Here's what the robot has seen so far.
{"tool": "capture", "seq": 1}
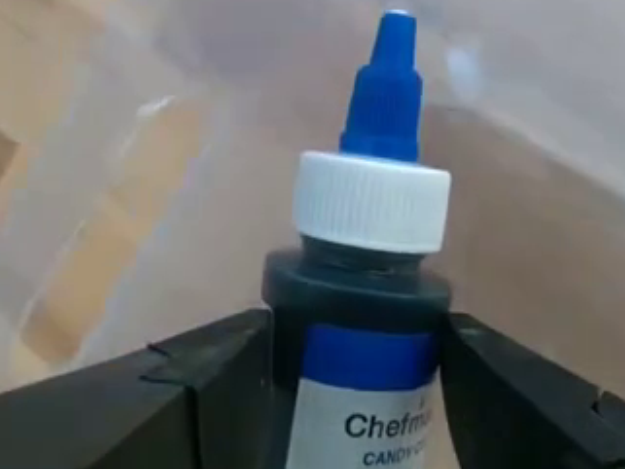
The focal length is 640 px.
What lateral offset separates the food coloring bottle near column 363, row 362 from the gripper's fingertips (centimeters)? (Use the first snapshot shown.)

About 0.2 centimeters left.

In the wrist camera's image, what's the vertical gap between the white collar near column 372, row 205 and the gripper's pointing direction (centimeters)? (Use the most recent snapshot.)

2.6 centimeters up in the tool frame.

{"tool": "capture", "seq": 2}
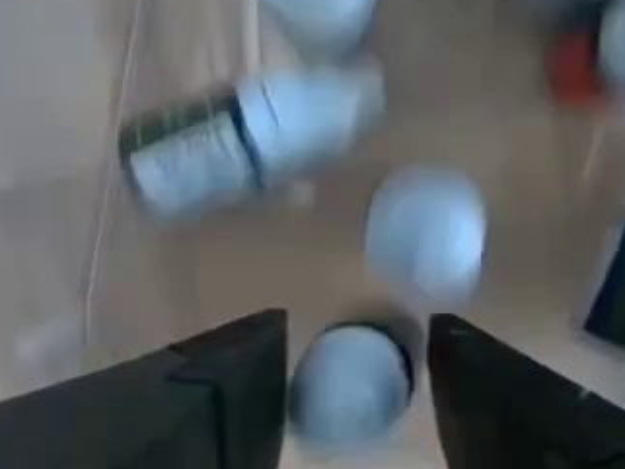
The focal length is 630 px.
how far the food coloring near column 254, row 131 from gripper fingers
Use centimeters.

Something like 4.0 centimeters.

